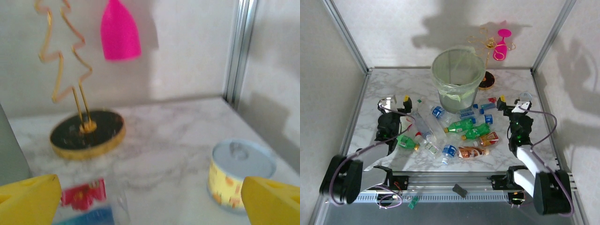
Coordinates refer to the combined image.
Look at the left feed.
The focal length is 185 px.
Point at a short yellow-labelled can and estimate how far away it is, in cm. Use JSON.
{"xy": [240, 176], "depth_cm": 21.1}
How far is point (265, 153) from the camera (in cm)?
23.7
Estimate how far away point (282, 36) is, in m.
0.352
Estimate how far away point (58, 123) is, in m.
0.408
